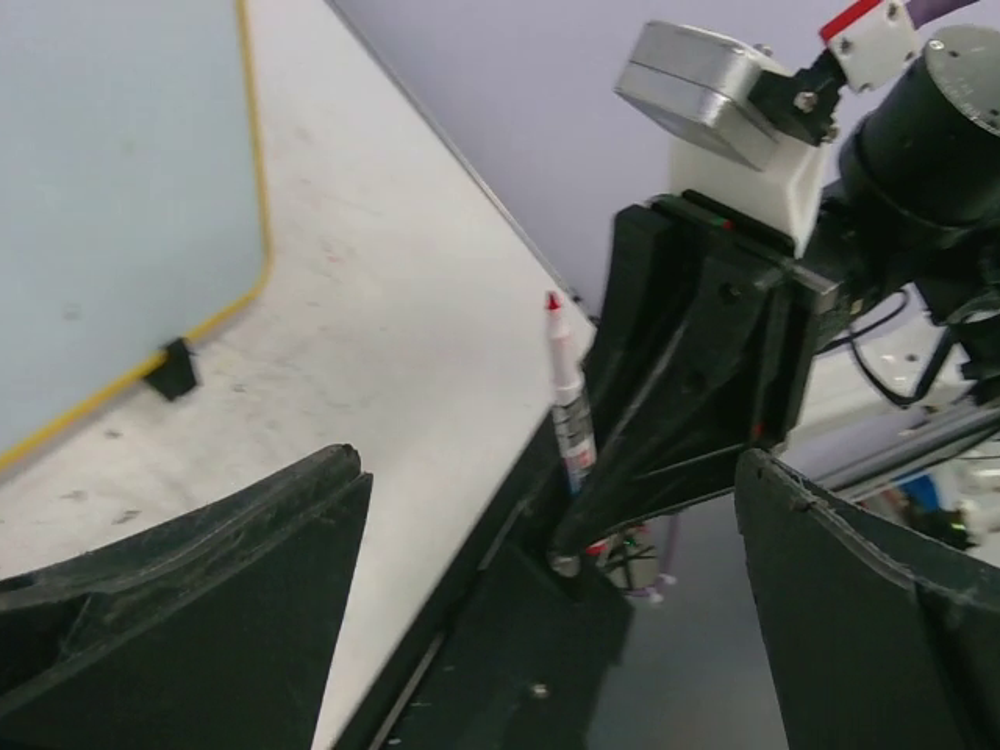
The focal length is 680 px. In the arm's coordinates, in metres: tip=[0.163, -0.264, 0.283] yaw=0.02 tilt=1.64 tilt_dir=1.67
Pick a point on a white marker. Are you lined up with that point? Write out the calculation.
White marker: pixel (571, 413)
Where the gripper would land, going straight down: (88, 732)
Gap right in the image ≈ 0.035 m
Gap up in the image ≈ 0.056 m
Image right, in the arm's axes = (cos(yaw), sin(yaw)) = (cos(0.02), sin(0.02)) = (1.000, 0.020)
Image up, in the arm's axes = (-sin(yaw), cos(yaw)) = (-0.020, 1.000)
Move = gap right × image right + gap up × image up = 0.035 × (1.000, 0.020) + 0.056 × (-0.020, 1.000) = (0.034, 0.057) m
Goal = tip + move = (0.163, -0.264) + (0.034, 0.057) = (0.197, -0.207) m
Distance to move = √(0.034² + 0.057²) = 0.066 m
Lined up (within 0.02 m)? 0.066 ≥ 0.02, so no
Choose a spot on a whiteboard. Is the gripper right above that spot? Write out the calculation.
Whiteboard: pixel (92, 249)
Where the gripper would land, going straight down: (88, 732)
Gap right in the image ≈ -0.108 m
Gap up in the image ≈ 0.156 m
Image right, in the arm's axes = (cos(yaw), sin(yaw)) = (cos(0.02), sin(0.02)) = (1.000, 0.020)
Image up, in the arm's axes = (-sin(yaw), cos(yaw)) = (-0.020, 1.000)
Move = gap right × image right + gap up × image up = -0.108 × (1.000, 0.020) + 0.156 × (-0.020, 1.000) = (-0.111, 0.154) m
Goal = tip + move = (0.163, -0.264) + (-0.111, 0.154) = (0.052, -0.110) m
Distance to move = √((-0.111)² + 0.154²) = 0.190 m
Lined up (within 0.02 m)? 0.190 ≥ 0.02, so no
